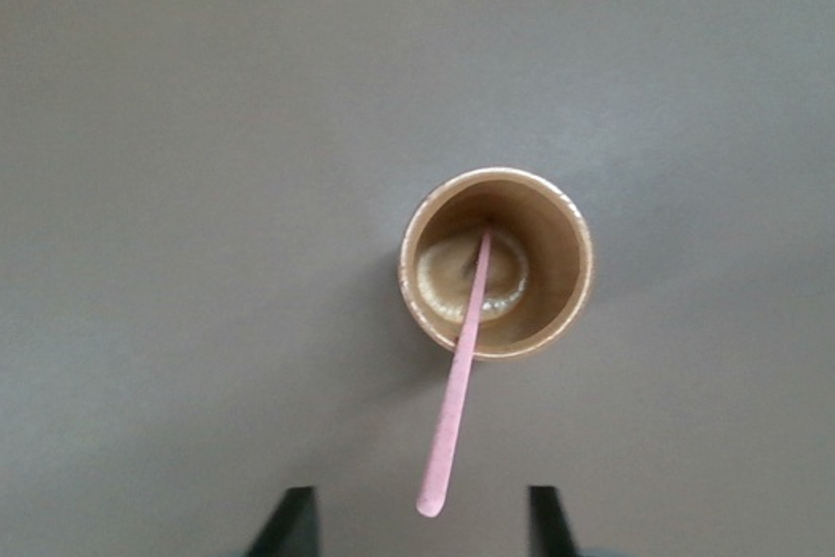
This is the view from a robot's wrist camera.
What is the projected distance from the fingertips to the pale-pink chopstick along the approach direction?
[A] 0.4 in
[B] 2.1 in
[C] 1.2 in
[D] 0.7 in
Answer: [C] 1.2 in
camera view, up or down, to get the fingers pointed at the orange-brown cup
[A] down
[B] up
Answer: [B] up
Q: in the gripper's own frame, how should the end effector translate to align with the pale-pink chopstick?
Answer: right 0.2 in, up 0.2 in
